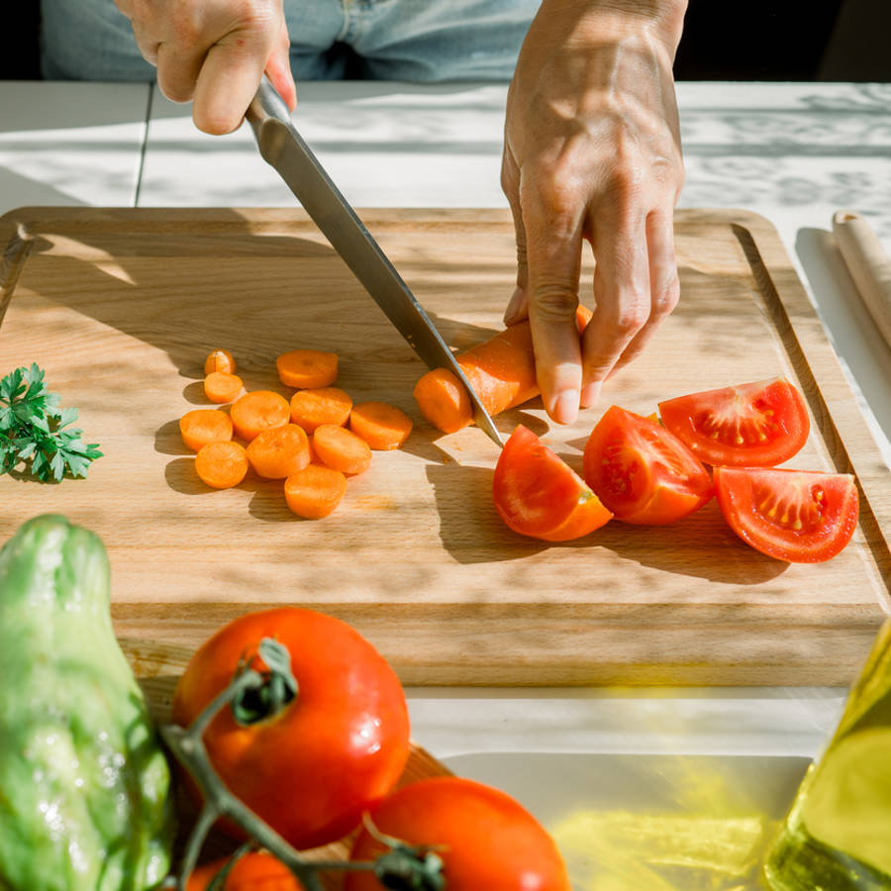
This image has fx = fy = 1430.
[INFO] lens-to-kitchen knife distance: 0.61 m
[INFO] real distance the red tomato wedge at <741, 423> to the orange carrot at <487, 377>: 0.11 m
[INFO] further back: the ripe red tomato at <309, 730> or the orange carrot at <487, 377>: the orange carrot
